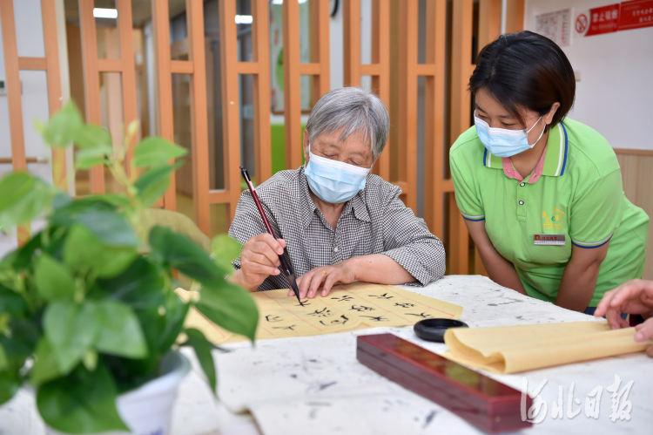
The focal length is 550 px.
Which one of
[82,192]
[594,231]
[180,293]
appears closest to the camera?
[180,293]

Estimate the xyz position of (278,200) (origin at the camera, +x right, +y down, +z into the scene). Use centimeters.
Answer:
(-14, -5, 161)

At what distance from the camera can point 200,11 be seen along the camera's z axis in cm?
200

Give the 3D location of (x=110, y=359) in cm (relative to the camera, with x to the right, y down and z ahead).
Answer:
(-20, 13, 51)

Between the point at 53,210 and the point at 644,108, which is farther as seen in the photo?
the point at 644,108

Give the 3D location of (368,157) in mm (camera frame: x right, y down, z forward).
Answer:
(122, -174, 1597)

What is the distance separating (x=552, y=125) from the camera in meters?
1.63

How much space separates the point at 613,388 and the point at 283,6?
1.78 metres

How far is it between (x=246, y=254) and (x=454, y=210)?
1382 mm

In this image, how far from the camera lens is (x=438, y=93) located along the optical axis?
7.69ft

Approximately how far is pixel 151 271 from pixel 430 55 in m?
2.06

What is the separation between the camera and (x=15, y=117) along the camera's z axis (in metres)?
1.87

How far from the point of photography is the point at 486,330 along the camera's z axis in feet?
3.15

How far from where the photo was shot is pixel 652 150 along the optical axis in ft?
8.16

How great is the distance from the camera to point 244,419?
2.37 ft

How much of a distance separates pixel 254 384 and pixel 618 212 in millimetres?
1312

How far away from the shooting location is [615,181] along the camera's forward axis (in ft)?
5.20

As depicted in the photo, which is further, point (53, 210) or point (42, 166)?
point (42, 166)

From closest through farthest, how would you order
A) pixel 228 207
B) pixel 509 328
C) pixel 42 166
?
pixel 509 328 → pixel 228 207 → pixel 42 166

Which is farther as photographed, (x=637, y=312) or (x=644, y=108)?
(x=644, y=108)

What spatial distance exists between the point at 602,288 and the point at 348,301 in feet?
3.18

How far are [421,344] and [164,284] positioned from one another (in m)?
0.58

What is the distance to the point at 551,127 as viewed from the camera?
1630 millimetres
